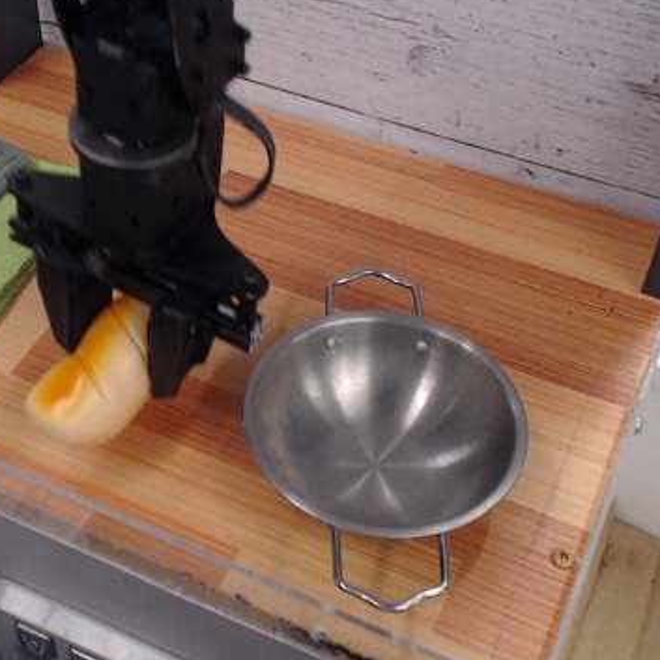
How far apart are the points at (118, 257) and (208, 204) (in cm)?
4.0
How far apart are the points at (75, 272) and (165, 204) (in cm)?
5.2
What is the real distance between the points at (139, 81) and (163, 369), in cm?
11.7
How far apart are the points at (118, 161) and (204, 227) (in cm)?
5.7
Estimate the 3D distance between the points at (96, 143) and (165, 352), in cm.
8.4
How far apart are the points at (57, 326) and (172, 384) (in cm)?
5.1
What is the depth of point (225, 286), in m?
0.37
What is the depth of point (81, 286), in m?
0.42
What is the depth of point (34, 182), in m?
0.40
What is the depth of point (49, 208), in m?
0.39
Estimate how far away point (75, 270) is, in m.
0.40
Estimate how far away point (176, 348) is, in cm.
39.0
